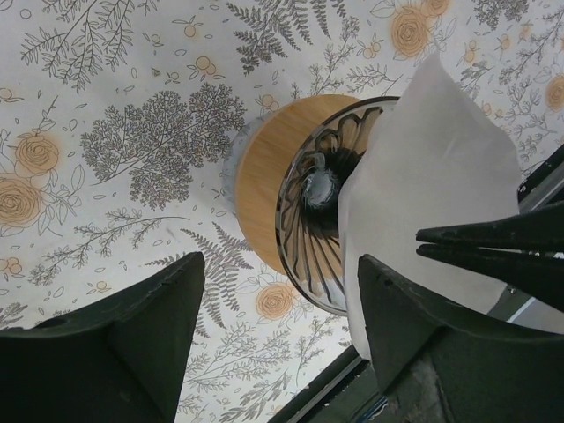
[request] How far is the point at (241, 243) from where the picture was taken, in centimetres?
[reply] 32.1 centimetres.
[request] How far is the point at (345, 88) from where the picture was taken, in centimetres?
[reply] 31.5 centimetres.
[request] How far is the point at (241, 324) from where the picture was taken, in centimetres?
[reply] 34.3 centimetres.
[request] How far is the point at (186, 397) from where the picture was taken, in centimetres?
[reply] 34.4 centimetres.
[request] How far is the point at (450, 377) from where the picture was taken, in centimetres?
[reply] 6.6 centimetres.
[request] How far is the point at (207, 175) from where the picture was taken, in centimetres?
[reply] 29.5 centimetres.
